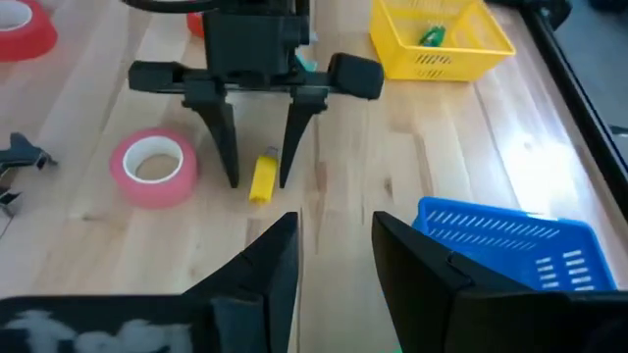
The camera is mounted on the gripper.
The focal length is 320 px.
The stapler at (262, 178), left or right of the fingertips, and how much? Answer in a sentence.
The off-center distance of the stapler at (262, 178) from the gripper centerline is 0.051 m to the left.
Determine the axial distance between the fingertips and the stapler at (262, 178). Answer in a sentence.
The axial distance from the jaws to the stapler at (262, 178) is 0.147 m.
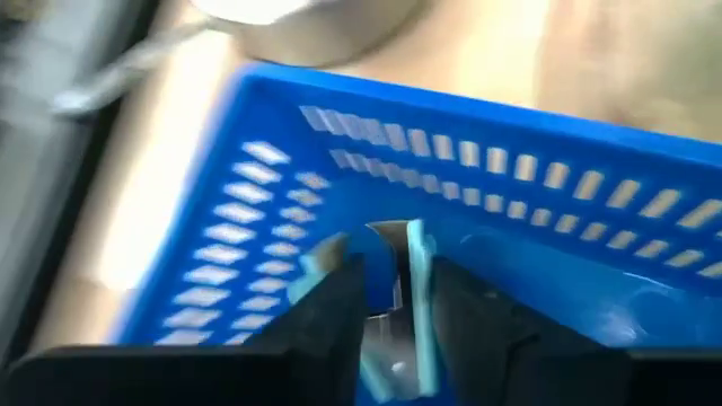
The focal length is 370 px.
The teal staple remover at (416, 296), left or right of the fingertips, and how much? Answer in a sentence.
The off-center distance of the teal staple remover at (416, 296) from the gripper centerline is 0.005 m to the right.
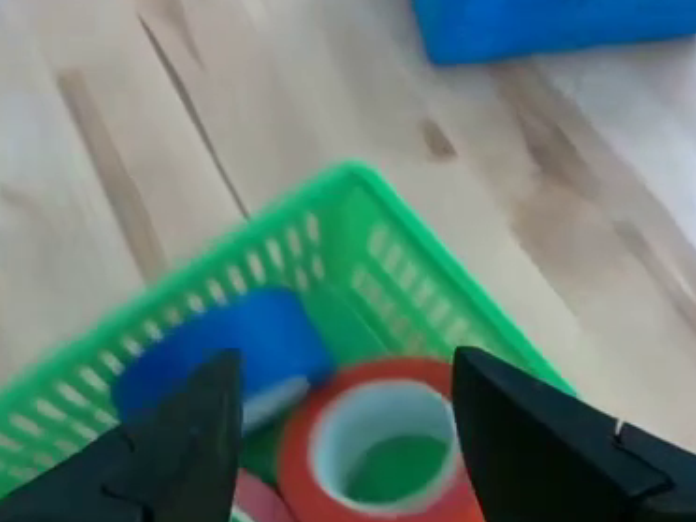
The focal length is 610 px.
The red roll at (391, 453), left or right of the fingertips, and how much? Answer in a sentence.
The off-center distance of the red roll at (391, 453) from the gripper centerline is 0.017 m to the right.
